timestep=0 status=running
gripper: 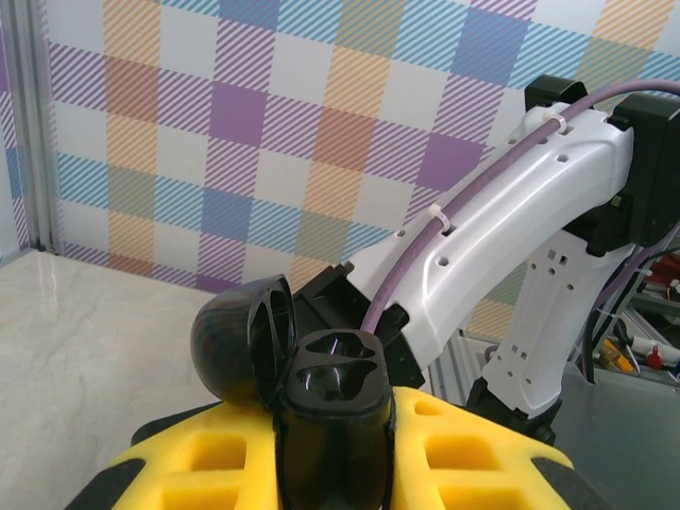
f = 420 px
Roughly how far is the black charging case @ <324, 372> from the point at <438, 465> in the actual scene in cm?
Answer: About 2.6 centimetres.
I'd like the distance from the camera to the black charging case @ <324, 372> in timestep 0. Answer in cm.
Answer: About 8.2 centimetres.
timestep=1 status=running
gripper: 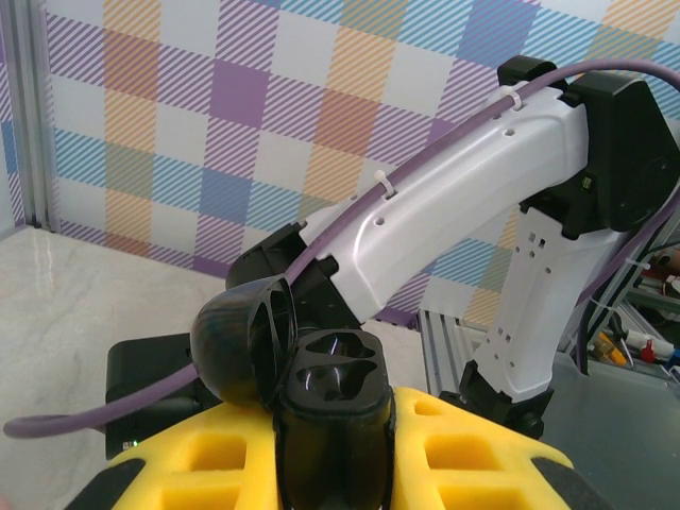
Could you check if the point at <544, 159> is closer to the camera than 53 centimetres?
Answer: Yes.
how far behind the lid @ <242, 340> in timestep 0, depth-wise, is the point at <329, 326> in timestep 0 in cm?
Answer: About 14.5 centimetres.
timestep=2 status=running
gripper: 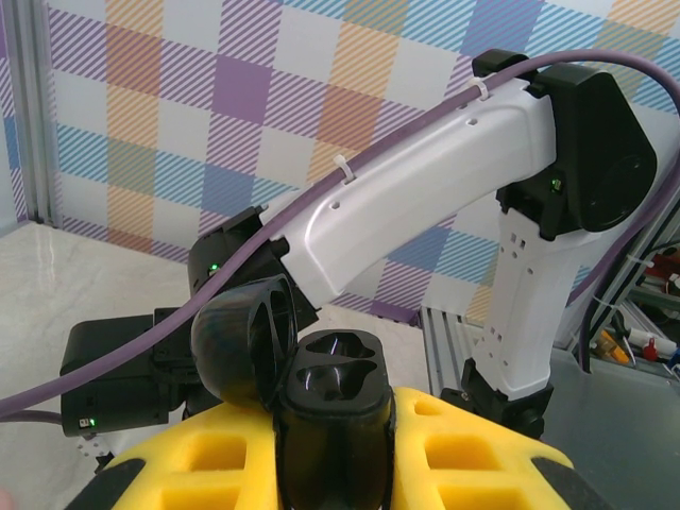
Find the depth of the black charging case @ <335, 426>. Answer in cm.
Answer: About 6.7 centimetres.
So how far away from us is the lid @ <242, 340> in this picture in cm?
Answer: About 7.0 centimetres.
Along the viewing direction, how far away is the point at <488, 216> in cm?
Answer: About 70.6 centimetres.
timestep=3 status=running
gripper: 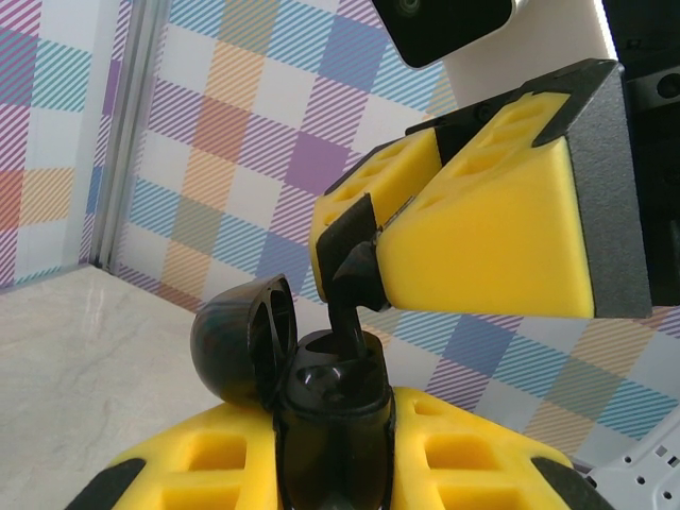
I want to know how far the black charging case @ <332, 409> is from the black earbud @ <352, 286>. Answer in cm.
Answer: About 2.9 centimetres.
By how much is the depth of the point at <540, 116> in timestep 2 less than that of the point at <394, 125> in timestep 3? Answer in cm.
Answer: 39.7 centimetres.
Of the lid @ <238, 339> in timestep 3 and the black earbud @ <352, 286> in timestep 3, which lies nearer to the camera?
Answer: The lid.
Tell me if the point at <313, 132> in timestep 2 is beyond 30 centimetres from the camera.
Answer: Yes.
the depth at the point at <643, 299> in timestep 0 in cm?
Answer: About 100.4 centimetres.
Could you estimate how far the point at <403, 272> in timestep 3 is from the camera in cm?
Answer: About 7.7 centimetres.
